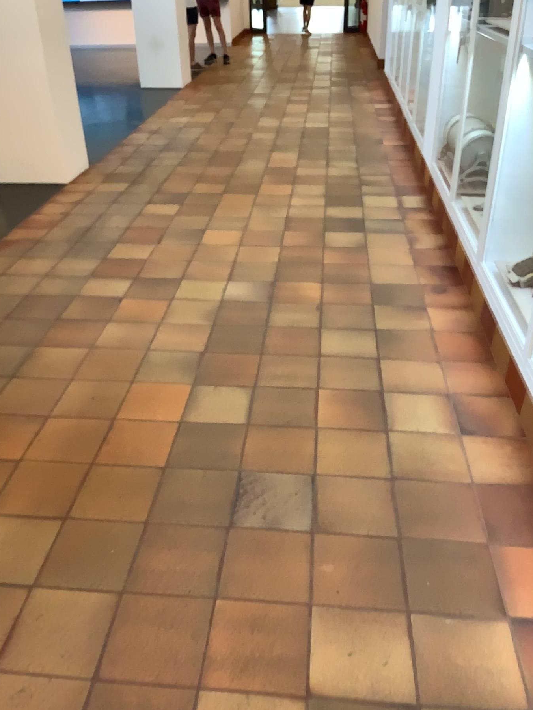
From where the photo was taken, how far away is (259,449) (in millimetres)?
2217

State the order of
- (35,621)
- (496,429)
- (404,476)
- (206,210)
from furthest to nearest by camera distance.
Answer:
(206,210) → (496,429) → (404,476) → (35,621)

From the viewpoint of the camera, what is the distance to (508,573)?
5.76 ft

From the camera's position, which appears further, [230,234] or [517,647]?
[230,234]

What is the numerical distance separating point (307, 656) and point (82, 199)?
396 centimetres

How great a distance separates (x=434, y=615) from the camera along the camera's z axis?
1.66 metres

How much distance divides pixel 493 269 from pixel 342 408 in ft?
3.82

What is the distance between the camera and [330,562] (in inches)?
70.6

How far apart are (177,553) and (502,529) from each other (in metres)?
0.96

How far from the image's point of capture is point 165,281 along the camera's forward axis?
134 inches

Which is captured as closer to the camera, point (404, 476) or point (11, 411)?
point (404, 476)

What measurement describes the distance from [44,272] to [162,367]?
1.30 m

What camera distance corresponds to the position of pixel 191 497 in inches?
79.7

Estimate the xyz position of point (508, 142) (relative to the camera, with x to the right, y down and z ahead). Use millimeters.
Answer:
(1081, -950, 2813)

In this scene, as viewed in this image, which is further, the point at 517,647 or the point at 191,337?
the point at 191,337

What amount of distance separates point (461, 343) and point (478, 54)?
1716mm

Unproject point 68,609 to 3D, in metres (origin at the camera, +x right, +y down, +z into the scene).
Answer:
(-0.52, 0.67, 1.68)

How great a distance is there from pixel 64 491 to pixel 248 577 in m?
0.69

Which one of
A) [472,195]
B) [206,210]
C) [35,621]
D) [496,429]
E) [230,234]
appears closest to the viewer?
[35,621]

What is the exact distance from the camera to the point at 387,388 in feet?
8.29

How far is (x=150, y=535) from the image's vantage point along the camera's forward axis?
1.89 m

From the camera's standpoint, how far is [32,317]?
122 inches

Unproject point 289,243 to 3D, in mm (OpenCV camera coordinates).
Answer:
(141, -682, 3845)
